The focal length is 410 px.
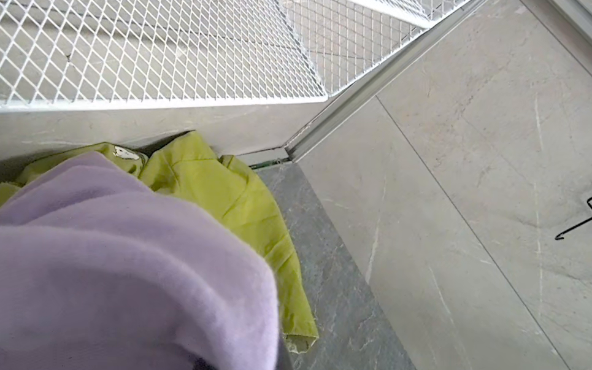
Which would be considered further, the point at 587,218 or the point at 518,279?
the point at 518,279

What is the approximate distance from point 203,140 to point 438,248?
1.461 feet

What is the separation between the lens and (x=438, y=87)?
0.700 m

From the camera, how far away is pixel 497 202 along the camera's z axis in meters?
0.689

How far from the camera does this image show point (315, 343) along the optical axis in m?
0.603

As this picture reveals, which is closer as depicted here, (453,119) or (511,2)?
(511,2)

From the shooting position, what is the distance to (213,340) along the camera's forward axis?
72 mm

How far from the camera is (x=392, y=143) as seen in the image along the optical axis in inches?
29.83

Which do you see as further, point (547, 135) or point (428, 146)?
point (428, 146)

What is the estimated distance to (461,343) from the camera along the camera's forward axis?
0.759 metres

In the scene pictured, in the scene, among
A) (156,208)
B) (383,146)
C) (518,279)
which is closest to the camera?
(156,208)

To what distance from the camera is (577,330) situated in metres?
0.670

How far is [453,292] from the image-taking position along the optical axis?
0.751m

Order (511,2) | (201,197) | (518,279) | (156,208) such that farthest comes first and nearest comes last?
(518,279) → (511,2) → (201,197) → (156,208)

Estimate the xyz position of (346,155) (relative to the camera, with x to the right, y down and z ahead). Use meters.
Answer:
(0.092, -0.059, 0.808)

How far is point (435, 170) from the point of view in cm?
72.7

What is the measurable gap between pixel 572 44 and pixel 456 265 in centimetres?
35.5

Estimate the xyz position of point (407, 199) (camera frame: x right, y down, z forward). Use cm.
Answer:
(18.9, 1.6, 76.4)

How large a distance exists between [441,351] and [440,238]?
0.179 m

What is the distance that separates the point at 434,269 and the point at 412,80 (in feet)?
0.984

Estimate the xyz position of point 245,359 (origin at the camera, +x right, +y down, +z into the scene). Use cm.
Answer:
(-0.9, 2.5, 7.2)

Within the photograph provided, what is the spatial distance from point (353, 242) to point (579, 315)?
336mm

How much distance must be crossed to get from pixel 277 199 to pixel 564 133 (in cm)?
42.2
